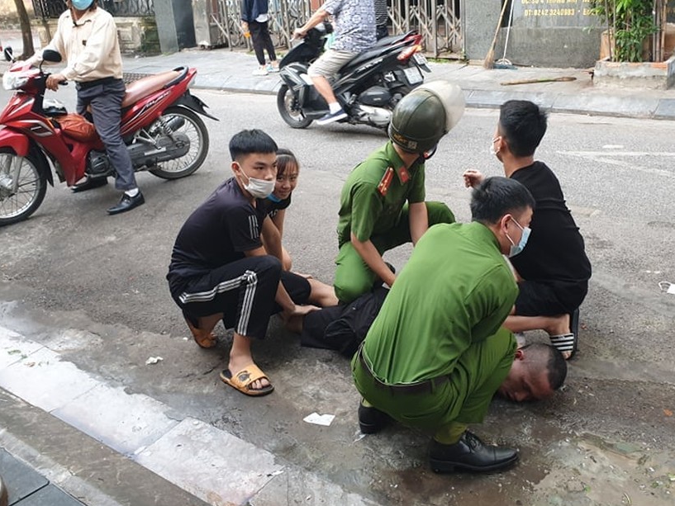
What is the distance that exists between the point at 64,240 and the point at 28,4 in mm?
20012

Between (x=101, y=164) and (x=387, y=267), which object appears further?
(x=101, y=164)

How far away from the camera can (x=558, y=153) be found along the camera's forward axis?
6.34 m

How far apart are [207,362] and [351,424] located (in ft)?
3.06

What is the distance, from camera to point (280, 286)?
11.9 feet

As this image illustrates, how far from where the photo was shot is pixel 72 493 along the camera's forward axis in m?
2.57

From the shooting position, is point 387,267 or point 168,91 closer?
point 387,267

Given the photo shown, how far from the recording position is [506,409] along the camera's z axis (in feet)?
9.92

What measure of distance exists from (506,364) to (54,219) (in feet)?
14.1

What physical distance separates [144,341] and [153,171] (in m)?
2.73

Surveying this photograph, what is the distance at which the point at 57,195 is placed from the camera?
6372 mm

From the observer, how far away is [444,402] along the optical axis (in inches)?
97.4

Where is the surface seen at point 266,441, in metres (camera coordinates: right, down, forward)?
(-0.29, 0.76, 3.00)

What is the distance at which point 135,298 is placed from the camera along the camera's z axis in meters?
4.41

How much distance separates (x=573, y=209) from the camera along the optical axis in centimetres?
505

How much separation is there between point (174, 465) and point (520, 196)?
1657 mm

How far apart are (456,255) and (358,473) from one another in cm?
92

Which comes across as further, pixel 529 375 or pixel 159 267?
pixel 159 267

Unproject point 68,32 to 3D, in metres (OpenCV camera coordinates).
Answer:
(-2.04, -1.67, 5.60)

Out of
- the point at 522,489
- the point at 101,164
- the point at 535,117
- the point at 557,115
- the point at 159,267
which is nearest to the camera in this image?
the point at 522,489

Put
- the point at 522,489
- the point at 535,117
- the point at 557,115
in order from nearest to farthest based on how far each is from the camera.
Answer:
1. the point at 522,489
2. the point at 535,117
3. the point at 557,115

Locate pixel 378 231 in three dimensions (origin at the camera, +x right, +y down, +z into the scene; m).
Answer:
(0.21, -0.11, 3.65)

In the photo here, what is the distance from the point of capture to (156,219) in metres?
5.62
